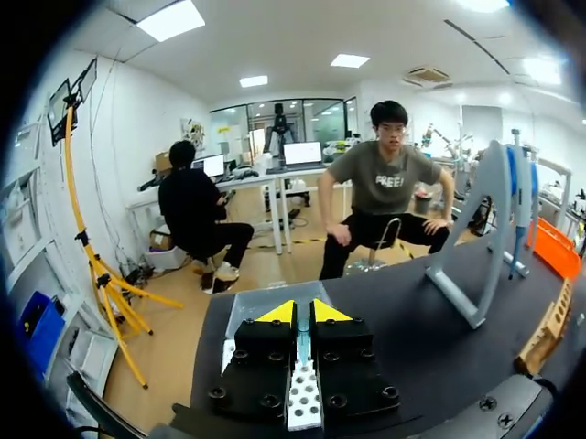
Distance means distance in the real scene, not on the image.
Tell me the distance between pixel column 216, row 135 and pixel column 459, row 184. Tell me briefly. That's roughly 5.90 m.
Tell me the distance between pixel column 289, row 204 and pixel column 298, row 208. Tell me briefly. That's roughly 0.36 m.
Tell me the distance between pixel column 265, row 328 and pixel column 252, row 204. Tell me briefly. That's roughly 3.41 m.
I need to know if pixel column 459, row 184 is closer than 1.1 m to the camera. Write 1 for yes and 0 for no. 0
Determine whether pixel column 298, row 208 is positioned farther from the camera than pixel column 252, row 204. Write 1 for yes and 0 for no. 0
Estimate how far from the lens pixel column 364, row 72 is. Tell me briefly. That's 3.08 m.
